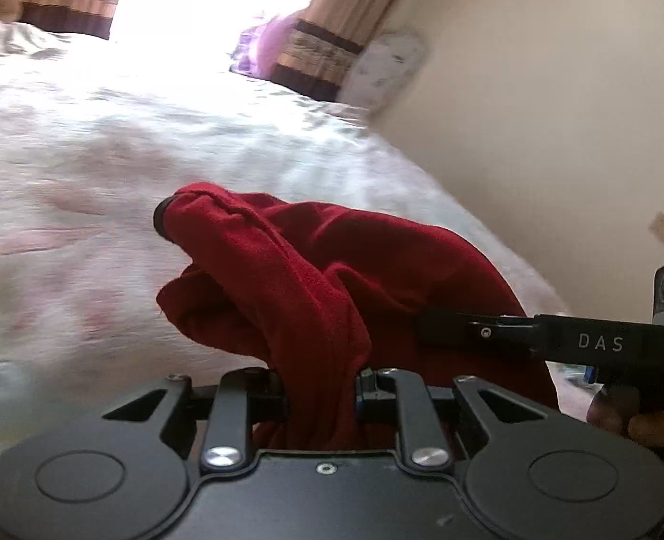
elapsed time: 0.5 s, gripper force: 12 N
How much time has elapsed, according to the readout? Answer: 0.5 seconds
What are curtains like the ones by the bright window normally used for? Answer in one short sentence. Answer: They are used to cover a window to block light and give privacy.
What's the spatial distance between the surface at [375, 80] and the bed at [83, 189] in metres? Answer: 2.00
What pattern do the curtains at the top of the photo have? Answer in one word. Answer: Stripes
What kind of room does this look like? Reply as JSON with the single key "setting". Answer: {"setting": "bedroom"}
